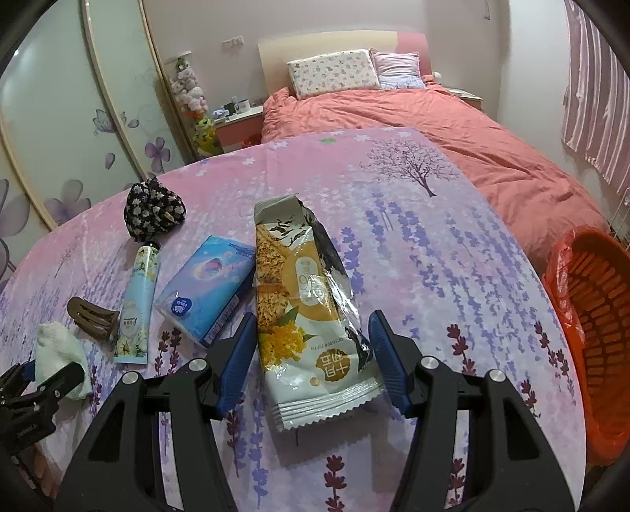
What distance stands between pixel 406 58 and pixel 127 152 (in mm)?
2239

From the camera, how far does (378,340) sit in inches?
3.86

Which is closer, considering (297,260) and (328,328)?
(328,328)

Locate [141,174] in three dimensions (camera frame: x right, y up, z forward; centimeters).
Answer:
(-116.0, 54.5, 124.9)

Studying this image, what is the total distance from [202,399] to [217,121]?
202.4 centimetres

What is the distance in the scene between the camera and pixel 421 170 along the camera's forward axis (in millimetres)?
227

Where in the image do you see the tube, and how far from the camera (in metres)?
(138, 303), 0.146 metres

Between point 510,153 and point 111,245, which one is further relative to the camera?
point 510,153

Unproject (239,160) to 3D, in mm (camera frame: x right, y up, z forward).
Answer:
(-104, 133, 307)

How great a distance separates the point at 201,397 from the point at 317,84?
1925 millimetres

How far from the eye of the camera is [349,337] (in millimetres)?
101

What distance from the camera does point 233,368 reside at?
3.06 inches

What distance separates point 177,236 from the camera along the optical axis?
0.708 feet

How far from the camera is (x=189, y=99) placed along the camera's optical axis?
147.0cm

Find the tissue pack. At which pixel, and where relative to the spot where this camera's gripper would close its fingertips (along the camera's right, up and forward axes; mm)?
(210, 291), offset (-64, 15, 7)

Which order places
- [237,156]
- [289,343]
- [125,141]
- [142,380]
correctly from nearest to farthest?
[142,380], [289,343], [237,156], [125,141]

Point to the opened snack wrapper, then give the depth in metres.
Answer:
(310, 310), 0.109 metres

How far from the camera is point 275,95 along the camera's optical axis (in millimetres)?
1521

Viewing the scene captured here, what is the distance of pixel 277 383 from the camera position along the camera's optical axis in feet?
0.294

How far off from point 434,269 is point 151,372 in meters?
0.204

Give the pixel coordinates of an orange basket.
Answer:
[594,327]
